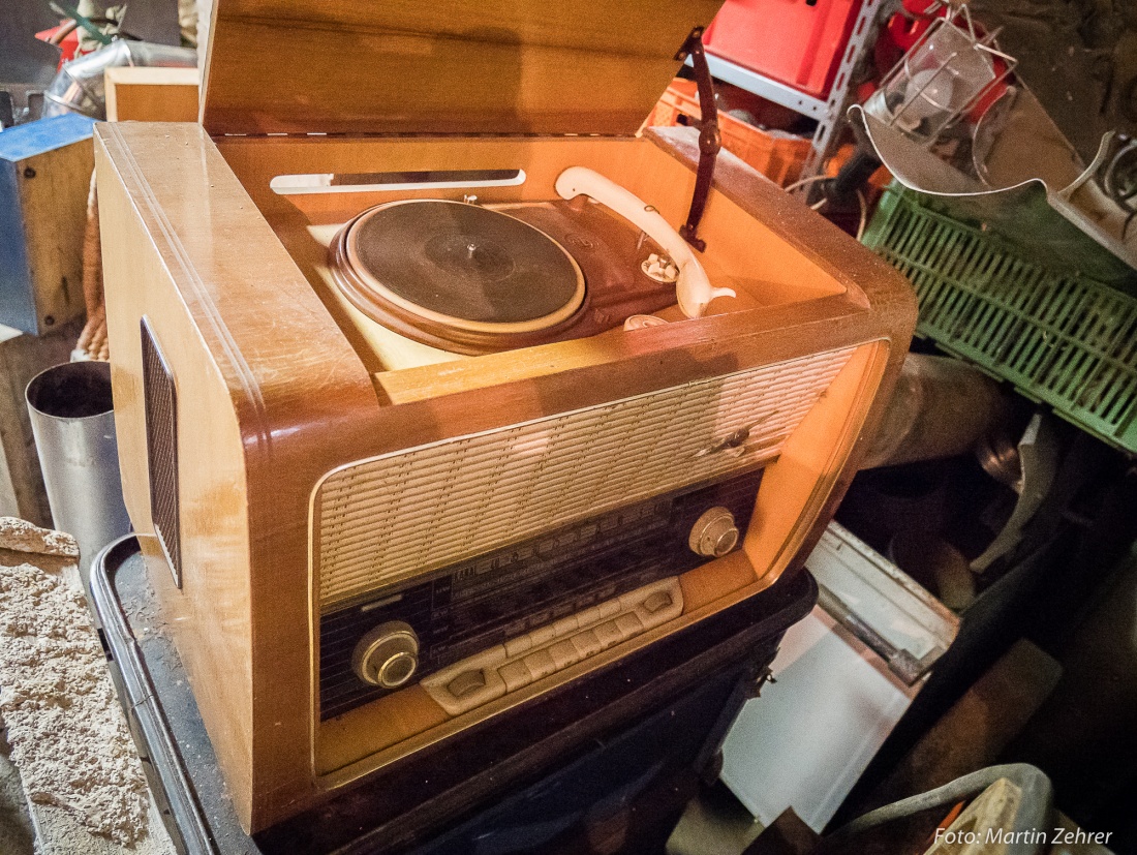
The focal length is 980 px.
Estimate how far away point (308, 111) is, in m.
0.908
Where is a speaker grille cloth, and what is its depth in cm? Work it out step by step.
Pixel: (549, 470)
Edges: (313, 548), (844, 362)
Apparent span = √((844 − 313)² + (548 − 362)²) = 563 px
True span ≈ 46.0 cm
Depth = focal length × true span / apparent span = 980 × 46.0 / 563 = 80.1 cm
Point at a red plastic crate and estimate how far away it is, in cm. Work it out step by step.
Pixel: (737, 134)
Edges: (661, 98), (802, 165)
Apparent span = √((802 − 661)² + (165 − 98)²) = 156 px
True span ≈ 24.3 cm
Depth = focal length × true span / apparent span = 980 × 24.3 / 156 = 152.7 cm
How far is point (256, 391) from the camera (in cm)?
64.6
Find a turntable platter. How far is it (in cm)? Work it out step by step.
Pixel: (462, 267)
Edges: (345, 240), (582, 295)
Apparent span = √((582 − 345)² + (295 − 240)²) = 243 px
True span ≈ 22.0 cm
Depth = focal length × true span / apparent span = 980 × 22.0 / 243 = 88.7 cm
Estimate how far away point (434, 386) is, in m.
0.693
